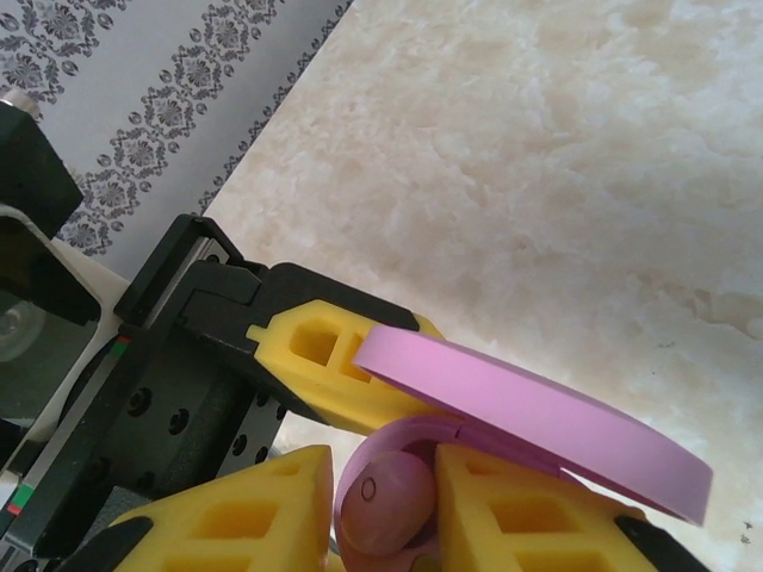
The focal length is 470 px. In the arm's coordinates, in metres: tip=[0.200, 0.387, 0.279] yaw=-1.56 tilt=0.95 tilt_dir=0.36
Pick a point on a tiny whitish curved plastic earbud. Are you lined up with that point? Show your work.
Tiny whitish curved plastic earbud: at (390, 501)
Spot straight below the gripper: (384, 468)
Gap right in the picture ≈ 0.005 m
Gap up in the picture ≈ -0.006 m
Picture right, in the arm's axes = (cos(yaw), sin(yaw)) = (cos(-1.56), sin(-1.56)) = (0.011, -1.000)
Picture up, in the arm's axes = (-sin(yaw), cos(yaw)) = (1.000, 0.011)
Move = gap right × picture right + gap up × picture up = 0.005 × (0.011, -1.000) + (-0.006) × (1.000, 0.011) = (-0.006, -0.005) m
New position = tip + move = (0.200, 0.387) + (-0.006, -0.005) = (0.194, 0.382) m
Length of the move = √((-0.006)² + (-0.005)²) = 0.008 m
Lined up (within 0.02 m)? 0.008 < 0.02, so yes
